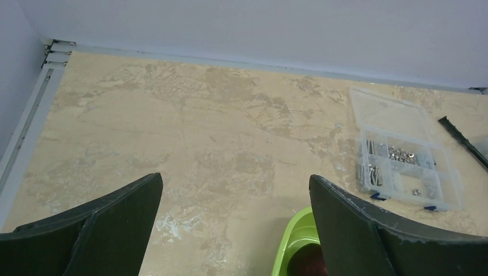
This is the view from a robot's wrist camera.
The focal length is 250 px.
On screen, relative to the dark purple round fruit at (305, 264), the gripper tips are higher.
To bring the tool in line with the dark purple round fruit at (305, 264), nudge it right.
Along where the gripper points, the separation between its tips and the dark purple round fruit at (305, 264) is 0.012 metres.
